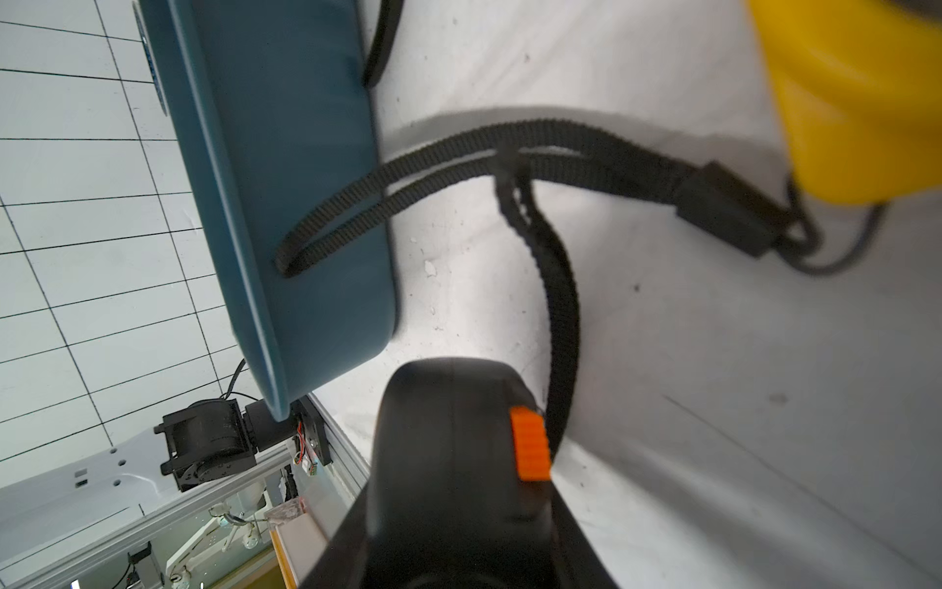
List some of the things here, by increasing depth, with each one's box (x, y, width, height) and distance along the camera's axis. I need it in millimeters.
- black wrist strap: [274, 120, 612, 337], 58 mm
- blue plastic bin: [135, 0, 261, 419], 112 mm
- black wrist strap: [362, 0, 42, 88], 119 mm

